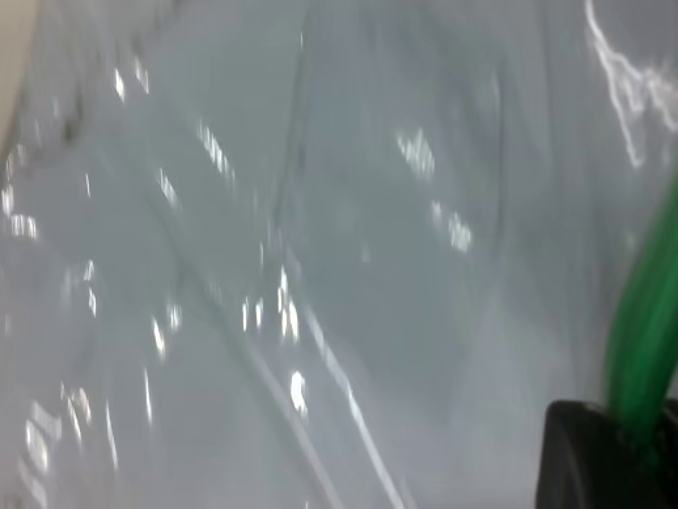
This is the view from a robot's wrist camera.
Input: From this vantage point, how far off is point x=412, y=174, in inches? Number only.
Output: 9.1
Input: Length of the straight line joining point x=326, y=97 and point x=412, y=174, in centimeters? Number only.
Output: 3.5
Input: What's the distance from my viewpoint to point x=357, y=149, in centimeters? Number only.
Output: 23.6
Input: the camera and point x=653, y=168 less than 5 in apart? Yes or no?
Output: No.
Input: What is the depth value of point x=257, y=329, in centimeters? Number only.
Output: 23.9
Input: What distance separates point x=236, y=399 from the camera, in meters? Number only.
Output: 0.240
